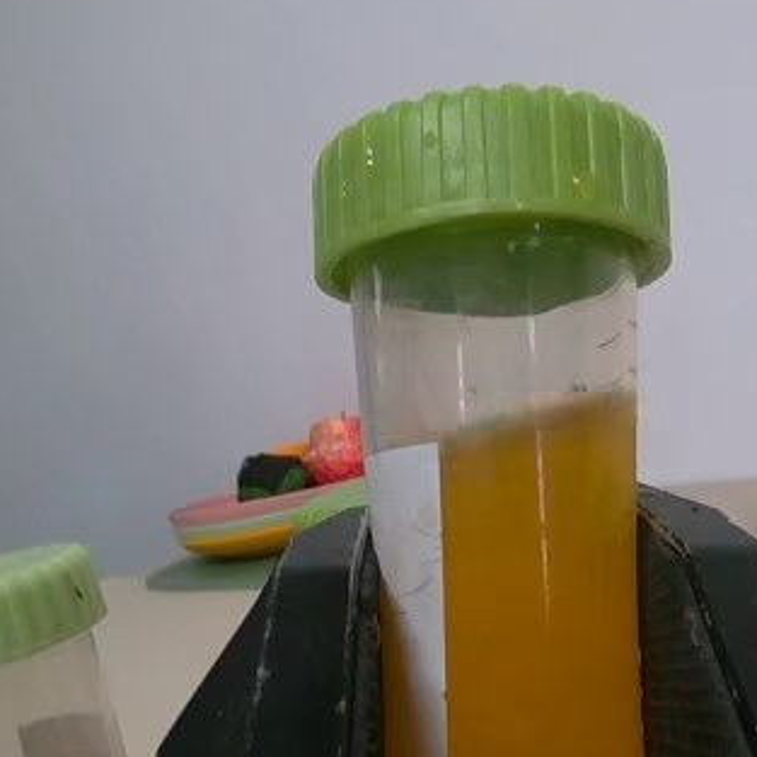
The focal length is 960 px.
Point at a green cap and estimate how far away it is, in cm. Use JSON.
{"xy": [511, 153], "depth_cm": 7.2}
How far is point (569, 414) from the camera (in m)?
0.076
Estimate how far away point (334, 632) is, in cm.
6.9
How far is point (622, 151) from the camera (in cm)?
7.7
